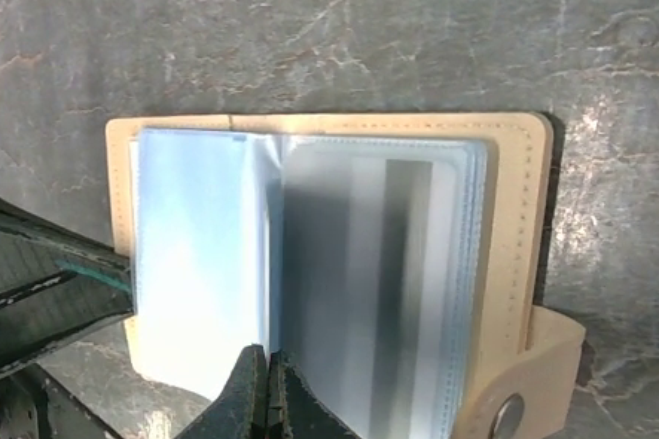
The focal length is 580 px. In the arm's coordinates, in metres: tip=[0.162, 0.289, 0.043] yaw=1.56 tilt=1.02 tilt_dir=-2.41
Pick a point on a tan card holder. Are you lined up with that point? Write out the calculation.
Tan card holder: at (513, 350)
Going straight down, the gripper lands at: (334, 342)
Offset right in the image ≈ 0.050 m
Offset up in the image ≈ 0.009 m
Image right, in the arm's axes = (cos(yaw), sin(yaw)) = (cos(1.56), sin(1.56)) = (0.011, 1.000)
Image up, in the arm's axes = (-sin(yaw), cos(yaw)) = (-1.000, 0.011)
Move = offset right · image right + offset up · image up = 0.050 · (0.011, 1.000) + 0.009 · (-1.000, 0.011) = (-0.008, 0.050) m
Goal = tip + move = (0.162, 0.289) + (-0.008, 0.050) = (0.154, 0.339) m
Distance to move = √((-0.008)² + 0.050²) = 0.051 m
Lined up (within 0.02 m)? 0.051 ≥ 0.02, so no
